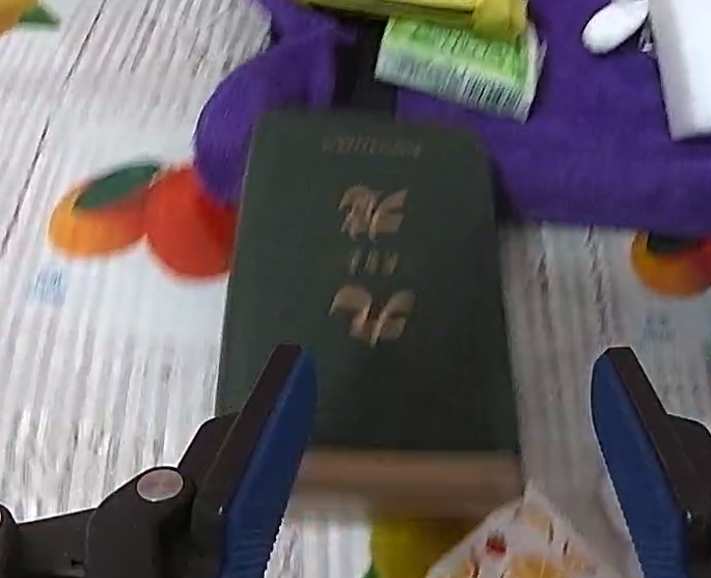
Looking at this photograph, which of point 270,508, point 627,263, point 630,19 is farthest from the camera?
point 630,19

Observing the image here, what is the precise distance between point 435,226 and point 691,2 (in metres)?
0.20

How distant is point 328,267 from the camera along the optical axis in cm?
17.4

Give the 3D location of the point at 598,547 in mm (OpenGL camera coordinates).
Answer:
(81, -94, -202)

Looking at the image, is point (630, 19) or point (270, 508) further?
point (630, 19)

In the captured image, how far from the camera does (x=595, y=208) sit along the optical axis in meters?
0.25

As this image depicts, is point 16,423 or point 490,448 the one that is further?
point 16,423

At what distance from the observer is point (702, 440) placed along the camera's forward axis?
0.278 ft

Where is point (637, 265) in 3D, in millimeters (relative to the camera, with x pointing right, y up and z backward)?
(122, 8, -258)

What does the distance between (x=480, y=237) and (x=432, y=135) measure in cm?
4.0

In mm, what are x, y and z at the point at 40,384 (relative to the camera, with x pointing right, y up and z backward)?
(-114, -37, -210)

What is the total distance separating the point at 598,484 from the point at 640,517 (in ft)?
0.46

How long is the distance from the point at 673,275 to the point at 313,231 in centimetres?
17.2

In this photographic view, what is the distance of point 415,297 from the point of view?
172mm

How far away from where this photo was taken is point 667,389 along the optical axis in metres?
0.23

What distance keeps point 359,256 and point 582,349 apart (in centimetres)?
11.3

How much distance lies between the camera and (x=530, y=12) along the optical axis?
32.9 cm

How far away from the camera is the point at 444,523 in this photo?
0.663 ft

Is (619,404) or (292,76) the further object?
(292,76)

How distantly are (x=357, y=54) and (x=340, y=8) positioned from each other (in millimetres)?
23

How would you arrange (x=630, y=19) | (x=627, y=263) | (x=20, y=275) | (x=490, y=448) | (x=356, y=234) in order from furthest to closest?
(x=630, y=19), (x=627, y=263), (x=20, y=275), (x=356, y=234), (x=490, y=448)

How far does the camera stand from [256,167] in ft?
0.62

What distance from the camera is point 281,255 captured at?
17.5cm
